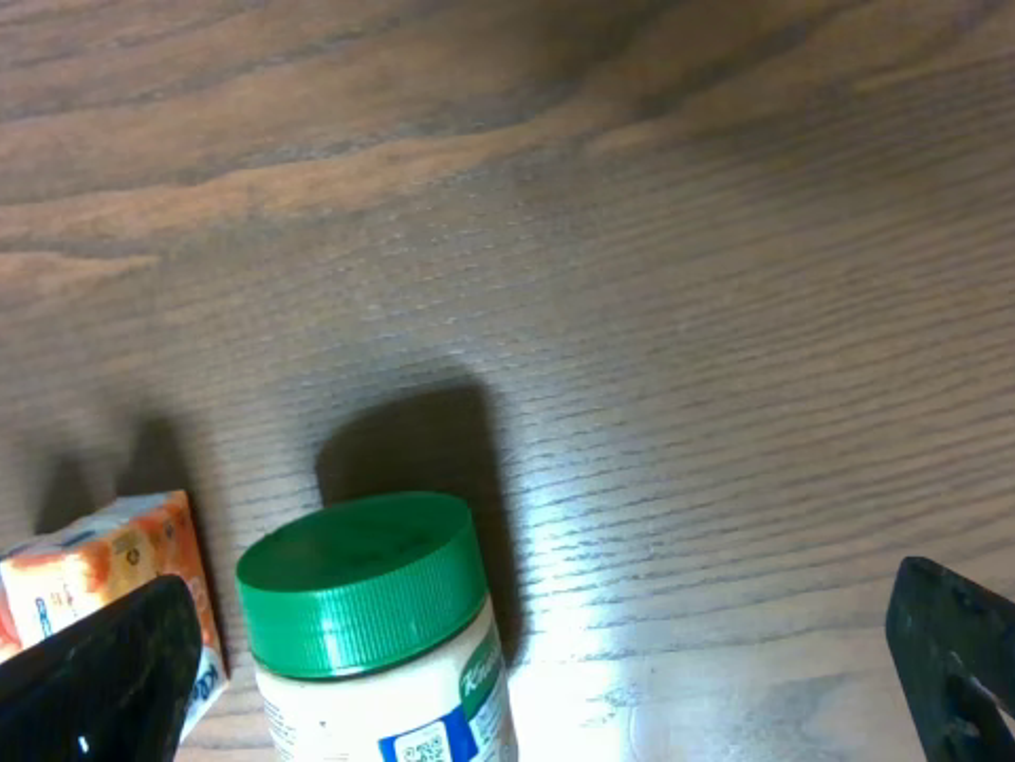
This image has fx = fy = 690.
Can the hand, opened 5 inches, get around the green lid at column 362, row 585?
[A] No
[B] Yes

B

